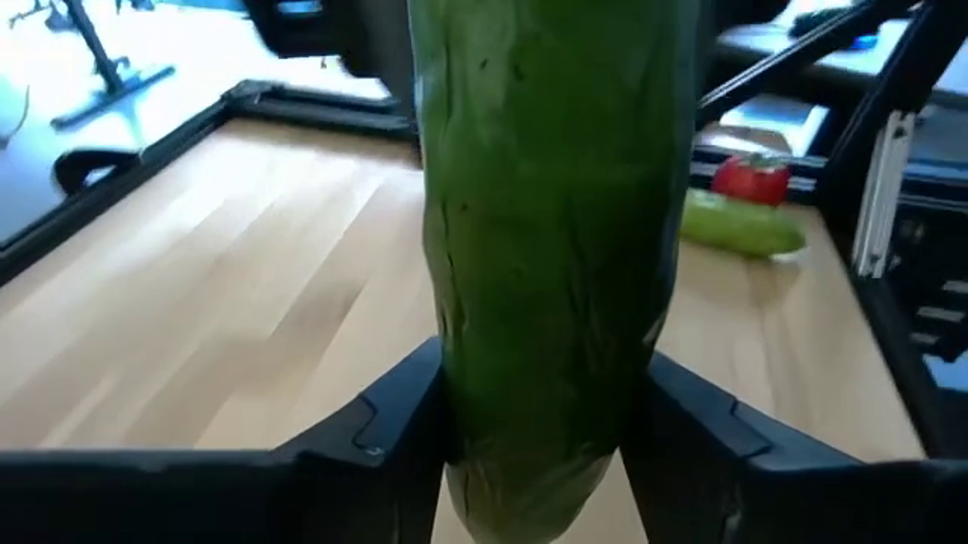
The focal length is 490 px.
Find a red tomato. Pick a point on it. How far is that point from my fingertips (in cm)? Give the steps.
Where the fingertips would meet: at (533, 362), depth ≈ 11.0 cm
Red tomato: at (750, 179), depth ≈ 46.2 cm
Ahead = object depth - fingertip depth = 46.2 - 11.0 = 35.2 cm
Right of the fingertips ≈ 24.0 cm
Down from the fingertips ≈ -11.2 cm
Straight-line distance = √(ahead² + right² + down²) = √(35.2² + 24.0² + (-11.2)²) = 44.1 cm
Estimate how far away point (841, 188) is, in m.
0.50
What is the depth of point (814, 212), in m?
0.52
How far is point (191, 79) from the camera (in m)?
2.90
